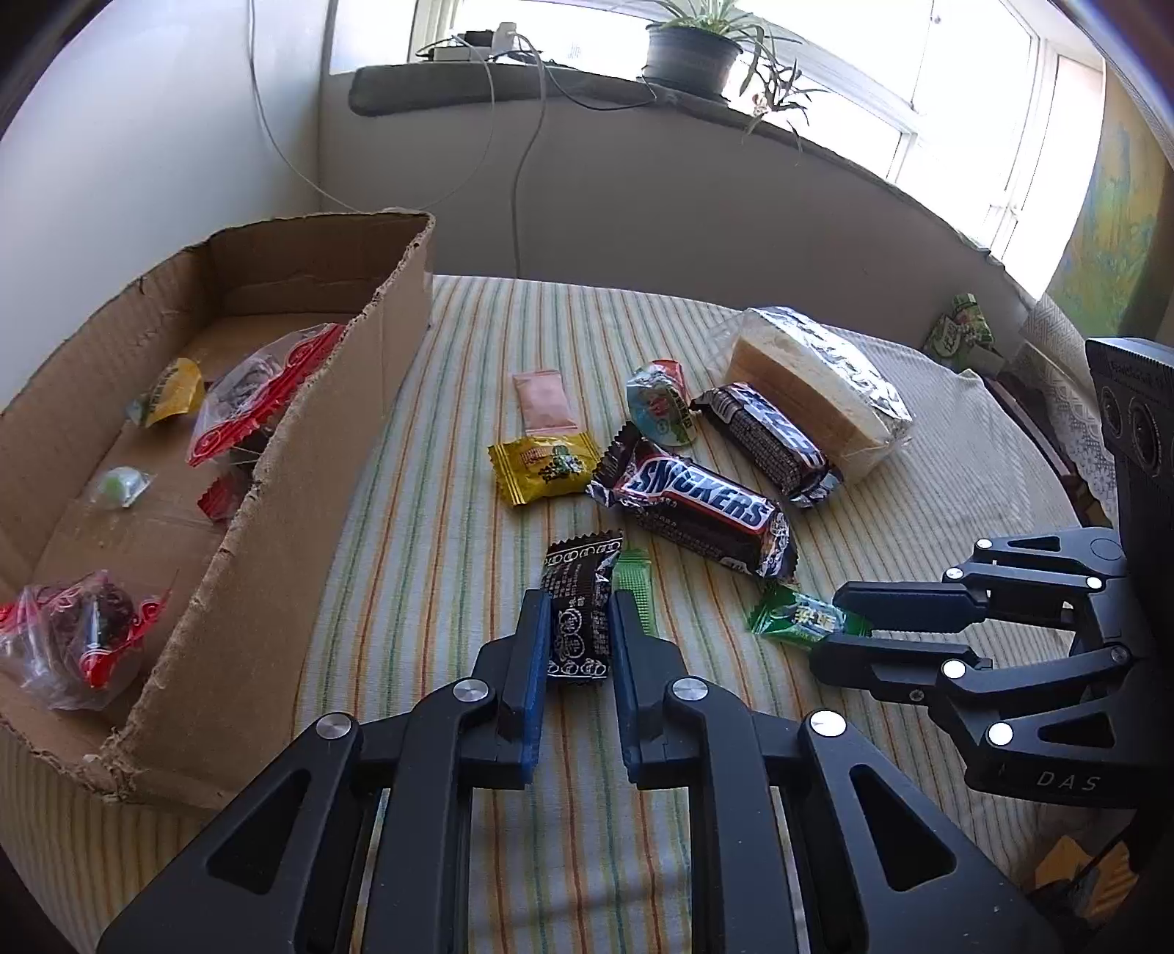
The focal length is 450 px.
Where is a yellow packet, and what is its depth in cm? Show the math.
Location: (536, 465)
Edges: (496, 476), (599, 454)
Apparent size = sqrt((599 - 496)**2 + (476 - 454)**2) = 105 px
True size ~ 4.1 cm
Depth = focal length * true size / apparent size = 450 * 4.1 / 105 = 17.6 cm
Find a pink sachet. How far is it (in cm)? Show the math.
Location: (540, 389)
Edges: (521, 408), (567, 398)
Apparent size = sqrt((567 - 521)**2 + (408 - 398)**2) = 47 px
True size ~ 2.1 cm
Depth = focal length * true size / apparent size = 450 * 2.1 / 47 = 20.1 cm
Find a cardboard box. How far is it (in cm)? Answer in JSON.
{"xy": [360, 279], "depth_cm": 21.5}
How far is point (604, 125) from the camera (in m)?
0.449
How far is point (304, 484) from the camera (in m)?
0.095
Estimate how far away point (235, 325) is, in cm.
20.4
